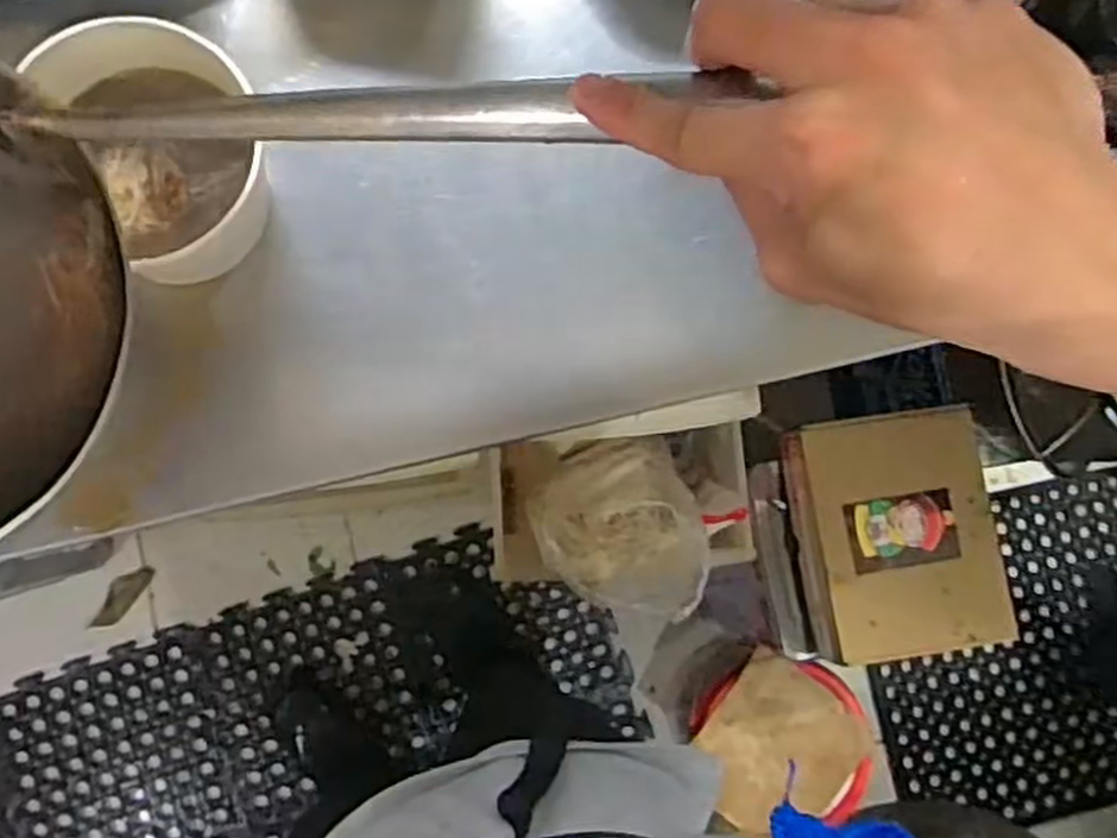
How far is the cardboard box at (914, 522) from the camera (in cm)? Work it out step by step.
Edges: (875, 417), (916, 659)
Physical span: about 28.5 cm
Span in pixels = sqrt((916 - 875)^2 + (659 - 417)^2) = 245 px
Focal length: about 910 px
Depth = focal length * physical span / span in pixels = 910 * 28.5 / 245 = 105.9 cm
